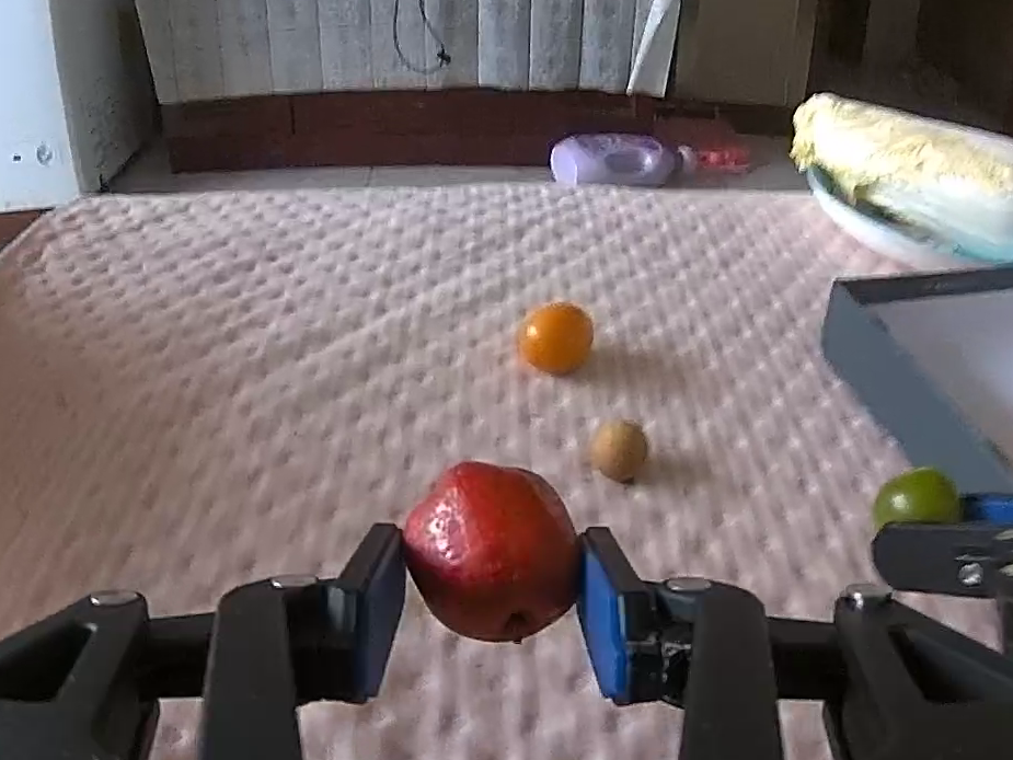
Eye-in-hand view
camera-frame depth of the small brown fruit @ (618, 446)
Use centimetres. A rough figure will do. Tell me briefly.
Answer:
32 cm.
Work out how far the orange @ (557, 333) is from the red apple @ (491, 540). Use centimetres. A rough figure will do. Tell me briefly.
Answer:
Straight line: 24 cm.
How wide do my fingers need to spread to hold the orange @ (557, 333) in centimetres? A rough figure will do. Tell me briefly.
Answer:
It measures about 3 cm.
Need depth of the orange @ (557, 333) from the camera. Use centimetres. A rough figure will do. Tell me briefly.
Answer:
Close to 38 cm.
